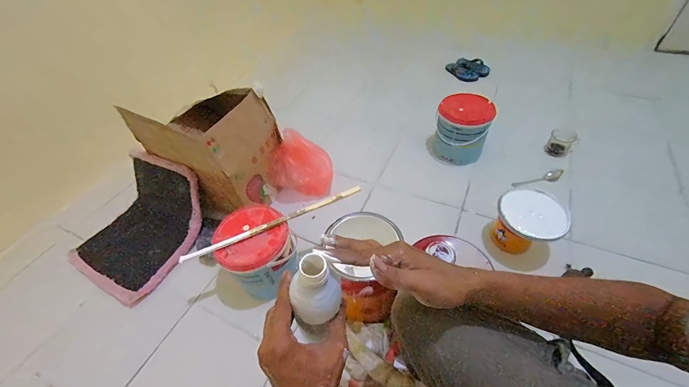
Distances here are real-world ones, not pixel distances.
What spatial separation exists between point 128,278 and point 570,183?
1.526 metres

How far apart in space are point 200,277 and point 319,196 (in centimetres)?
47.1

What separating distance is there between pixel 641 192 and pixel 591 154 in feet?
0.676

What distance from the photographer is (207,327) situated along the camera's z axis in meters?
0.833

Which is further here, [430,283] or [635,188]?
[635,188]

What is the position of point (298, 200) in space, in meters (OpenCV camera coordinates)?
(-0.165, 0.025, 1.060)

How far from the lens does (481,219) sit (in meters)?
0.980

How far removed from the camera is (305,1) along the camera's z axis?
2.881 ft

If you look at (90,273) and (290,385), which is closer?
(290,385)

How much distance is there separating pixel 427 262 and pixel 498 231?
640 millimetres

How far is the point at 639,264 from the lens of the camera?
82.5cm

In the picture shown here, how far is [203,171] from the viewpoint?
0.869m

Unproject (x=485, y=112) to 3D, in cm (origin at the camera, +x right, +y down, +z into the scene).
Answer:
(50.6, -29.1, 105.2)

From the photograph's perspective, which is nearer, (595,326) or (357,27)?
(595,326)

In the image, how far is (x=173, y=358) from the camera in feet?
2.597

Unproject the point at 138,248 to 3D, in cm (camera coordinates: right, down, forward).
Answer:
(-65.5, 17.4, 93.5)

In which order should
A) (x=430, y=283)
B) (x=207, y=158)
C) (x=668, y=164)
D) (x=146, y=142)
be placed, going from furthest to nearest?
(x=668, y=164) → (x=146, y=142) → (x=207, y=158) → (x=430, y=283)

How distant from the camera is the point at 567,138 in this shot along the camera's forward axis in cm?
110.0

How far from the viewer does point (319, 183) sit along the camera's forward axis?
41.96 inches

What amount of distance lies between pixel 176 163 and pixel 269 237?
408 mm

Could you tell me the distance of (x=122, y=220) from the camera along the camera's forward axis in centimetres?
102.1

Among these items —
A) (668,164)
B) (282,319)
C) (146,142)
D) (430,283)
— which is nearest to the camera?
(430,283)

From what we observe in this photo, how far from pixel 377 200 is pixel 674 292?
2.825 ft
